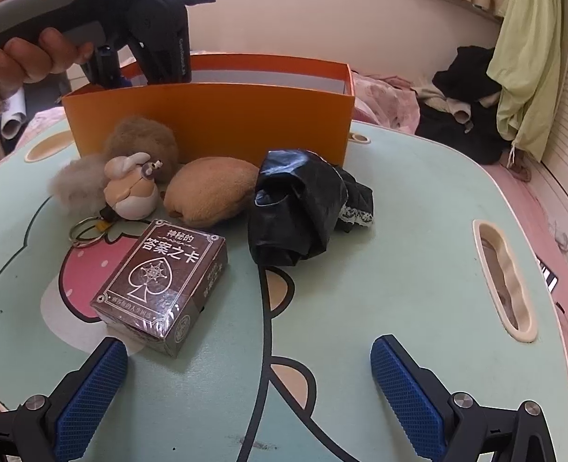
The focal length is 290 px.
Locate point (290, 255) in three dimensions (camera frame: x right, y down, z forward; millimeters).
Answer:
(3, 11, 129)

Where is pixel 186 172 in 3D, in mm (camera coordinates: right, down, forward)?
(-55, -34, 156)

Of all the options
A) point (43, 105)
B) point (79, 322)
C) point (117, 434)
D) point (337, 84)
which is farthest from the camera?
point (43, 105)

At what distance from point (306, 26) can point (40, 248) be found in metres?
1.46

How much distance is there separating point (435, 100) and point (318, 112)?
118.0 cm

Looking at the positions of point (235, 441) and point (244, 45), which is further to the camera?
point (244, 45)

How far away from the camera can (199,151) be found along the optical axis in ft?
0.66

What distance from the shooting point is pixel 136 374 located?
96 millimetres

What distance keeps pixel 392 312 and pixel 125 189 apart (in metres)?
0.16

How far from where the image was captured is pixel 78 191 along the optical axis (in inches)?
5.75

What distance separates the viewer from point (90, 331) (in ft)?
0.35

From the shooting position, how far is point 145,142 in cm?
15.8

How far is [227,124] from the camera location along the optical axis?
0.611 feet

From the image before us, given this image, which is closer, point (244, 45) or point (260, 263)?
point (260, 263)

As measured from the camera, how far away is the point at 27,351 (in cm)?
9.0

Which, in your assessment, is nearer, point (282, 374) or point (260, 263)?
point (282, 374)

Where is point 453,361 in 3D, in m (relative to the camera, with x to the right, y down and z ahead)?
(0.085, 0.060, 0.112)

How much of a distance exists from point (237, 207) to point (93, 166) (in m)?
0.10

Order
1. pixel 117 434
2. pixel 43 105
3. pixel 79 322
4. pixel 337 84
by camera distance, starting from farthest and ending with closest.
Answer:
pixel 43 105, pixel 337 84, pixel 79 322, pixel 117 434

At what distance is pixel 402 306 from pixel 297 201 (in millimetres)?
75

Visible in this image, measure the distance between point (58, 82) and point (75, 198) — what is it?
5.976ft

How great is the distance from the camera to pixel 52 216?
161 mm

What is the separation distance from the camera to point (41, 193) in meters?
0.18
